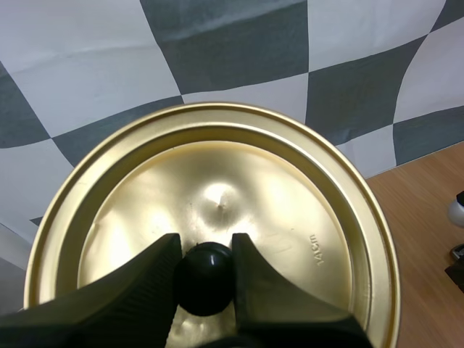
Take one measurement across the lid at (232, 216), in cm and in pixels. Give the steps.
Actual span: about 15.8 cm
Edge pixels: (55, 197), (390, 234)
Span in pixels = sqrt((390 - 55)^2 + (234 - 197)^2) = 337 px
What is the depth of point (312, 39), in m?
0.311
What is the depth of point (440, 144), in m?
0.499
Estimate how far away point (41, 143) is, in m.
0.327
